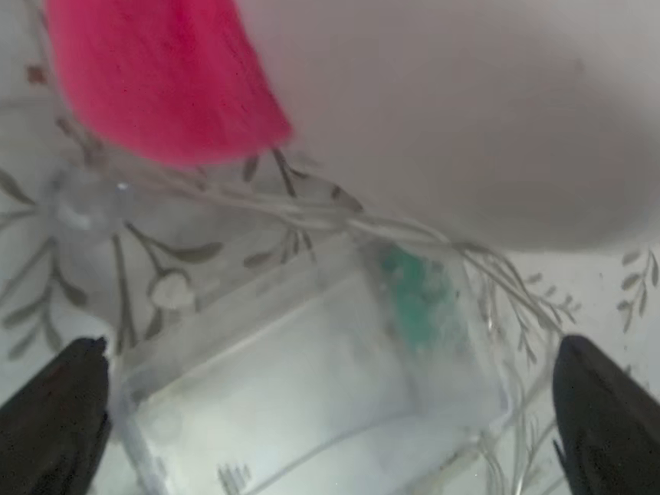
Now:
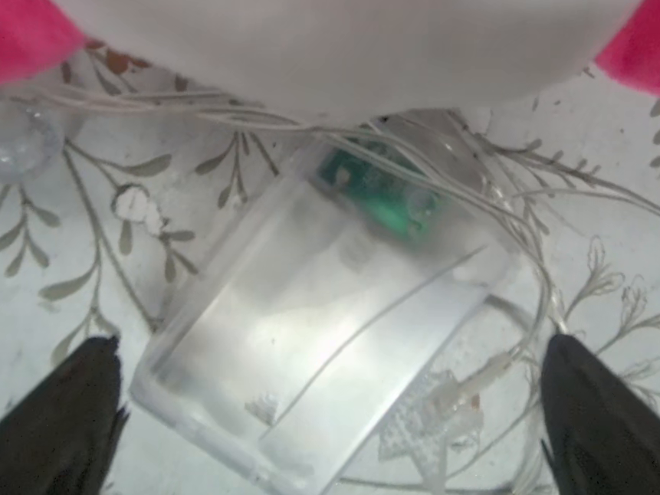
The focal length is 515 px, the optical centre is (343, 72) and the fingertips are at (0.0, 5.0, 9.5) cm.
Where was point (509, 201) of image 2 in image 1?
[505, 329]
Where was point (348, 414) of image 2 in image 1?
out of view
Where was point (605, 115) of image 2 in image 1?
[591, 259]
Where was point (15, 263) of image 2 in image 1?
[22, 345]
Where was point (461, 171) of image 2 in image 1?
[477, 292]
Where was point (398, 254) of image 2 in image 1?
[408, 360]
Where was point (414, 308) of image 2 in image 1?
[412, 421]
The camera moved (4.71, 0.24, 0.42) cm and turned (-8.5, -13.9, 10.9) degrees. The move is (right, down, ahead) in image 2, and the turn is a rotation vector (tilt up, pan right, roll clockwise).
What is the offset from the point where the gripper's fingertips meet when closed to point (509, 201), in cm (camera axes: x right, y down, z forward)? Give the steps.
Match in image 1: (505, 329)
Lens distortion: small
With the camera's turn undone = (505, 329) rotated by (8.5, 13.9, -10.9) degrees = (685, 216)
Disparity in x = 685 - 509 = 176 px
Pixels from centre = 685 - 343 = 342 px
Depth = (focal length * move right - pixels from centre * move ahead) / disparity = (515 * 4.71 - 342 * 0.42) / 176 = (2425.65 - 143.64) / 176 = 2282.01 / 176 = 13.0 cm
Right of the camera: about 4.2 cm
Down from the camera: about 3.1 cm
From the fingertips = (right, down, depth) - fingertips = (4.2, 3.1, 13.0) - (0.0, 5.0, 9.5) = (4.2, -1.9, 3.5) cm
Between the fingers? no
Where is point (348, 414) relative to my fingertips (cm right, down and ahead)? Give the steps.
Match in image 1: out of view, so can't triangulate
Depth by eye: about 12.9 cm
Right of the camera: about 0.1 cm
Down from the camera: about 8.1 cm
From the fingertips = (right, down, depth) - fingertips = (0.1, 8.1, 12.9) - (0.0, 5.0, 9.5) = (0.1, 3.1, 3.4) cm
Between the fingers? no
